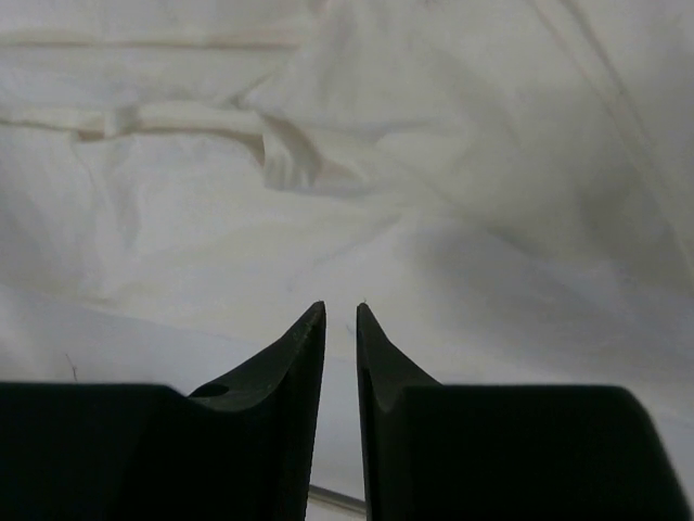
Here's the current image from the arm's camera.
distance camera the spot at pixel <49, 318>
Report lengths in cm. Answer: About 38.3cm.
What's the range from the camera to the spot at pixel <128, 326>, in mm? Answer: About 327mm.
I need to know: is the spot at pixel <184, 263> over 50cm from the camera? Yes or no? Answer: No.
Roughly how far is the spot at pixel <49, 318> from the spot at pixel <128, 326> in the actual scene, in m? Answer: About 0.117m.
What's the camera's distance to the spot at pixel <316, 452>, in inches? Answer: About 12.0in.
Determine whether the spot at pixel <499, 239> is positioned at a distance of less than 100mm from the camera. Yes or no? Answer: No.
